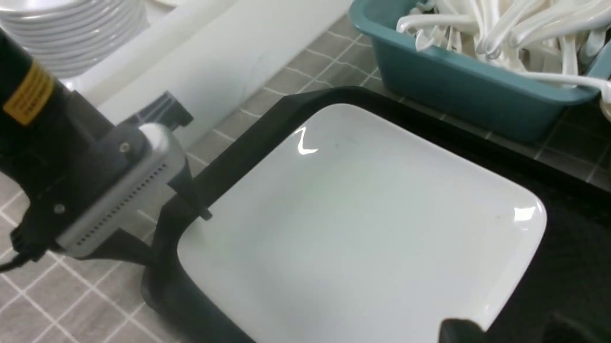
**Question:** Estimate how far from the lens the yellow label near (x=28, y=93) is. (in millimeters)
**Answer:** 280 millimeters or so.

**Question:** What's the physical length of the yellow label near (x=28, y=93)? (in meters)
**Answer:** I'd say 0.032 meters.

